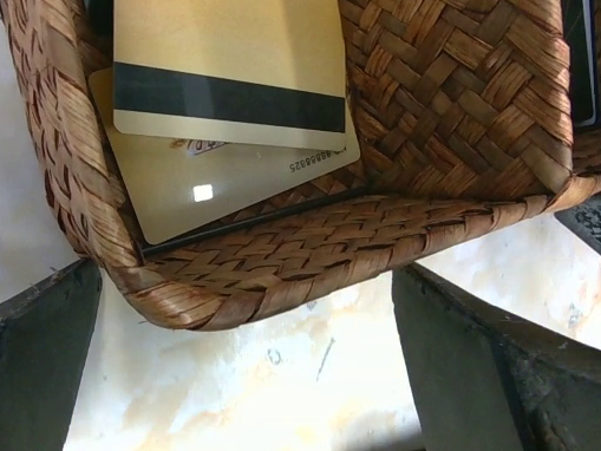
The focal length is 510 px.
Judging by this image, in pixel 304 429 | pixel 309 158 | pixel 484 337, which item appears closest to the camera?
pixel 484 337

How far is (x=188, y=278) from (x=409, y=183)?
3.39 inches

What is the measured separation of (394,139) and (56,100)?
0.361 feet

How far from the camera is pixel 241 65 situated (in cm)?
15.3

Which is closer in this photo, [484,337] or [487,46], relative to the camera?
[484,337]

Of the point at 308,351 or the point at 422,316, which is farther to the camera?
the point at 308,351

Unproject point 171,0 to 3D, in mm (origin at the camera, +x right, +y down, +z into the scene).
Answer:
(-36, -63, 138)

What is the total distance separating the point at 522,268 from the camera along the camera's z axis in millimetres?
246

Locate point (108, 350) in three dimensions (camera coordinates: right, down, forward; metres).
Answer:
(-0.060, 0.039, 0.153)

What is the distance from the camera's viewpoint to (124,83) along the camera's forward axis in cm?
13.2

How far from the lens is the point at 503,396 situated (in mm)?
91

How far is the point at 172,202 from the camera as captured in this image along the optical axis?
152mm

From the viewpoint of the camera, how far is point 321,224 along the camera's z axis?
0.144 m

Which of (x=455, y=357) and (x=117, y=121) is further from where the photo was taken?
(x=117, y=121)

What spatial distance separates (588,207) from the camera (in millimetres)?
172

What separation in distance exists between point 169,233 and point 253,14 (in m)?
0.073

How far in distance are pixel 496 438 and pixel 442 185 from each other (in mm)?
82

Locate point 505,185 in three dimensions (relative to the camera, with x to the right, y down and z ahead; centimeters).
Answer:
(5.5, -1.1, 14.4)

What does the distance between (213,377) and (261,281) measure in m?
0.086

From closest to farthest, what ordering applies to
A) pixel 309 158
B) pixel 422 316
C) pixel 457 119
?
pixel 422 316, pixel 457 119, pixel 309 158

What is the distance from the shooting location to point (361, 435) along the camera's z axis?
20.8 centimetres

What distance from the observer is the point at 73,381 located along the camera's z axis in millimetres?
124

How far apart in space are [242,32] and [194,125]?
0.111 feet
